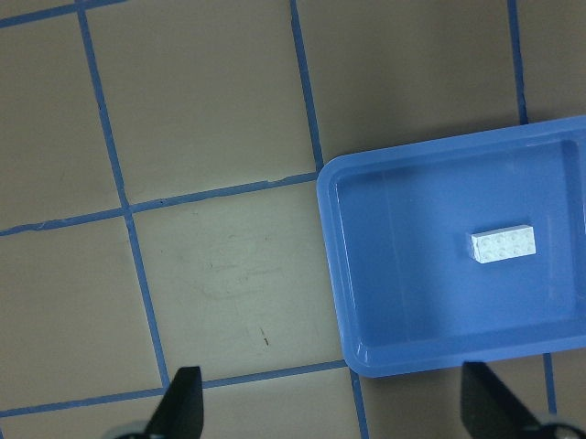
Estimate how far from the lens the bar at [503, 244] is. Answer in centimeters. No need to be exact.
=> 49 cm
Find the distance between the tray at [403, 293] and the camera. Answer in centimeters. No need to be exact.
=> 52 cm
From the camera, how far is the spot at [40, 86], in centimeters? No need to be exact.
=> 50 cm
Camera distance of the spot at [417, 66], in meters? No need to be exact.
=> 0.49 m
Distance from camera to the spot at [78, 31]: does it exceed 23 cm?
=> yep
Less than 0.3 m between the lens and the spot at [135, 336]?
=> nope
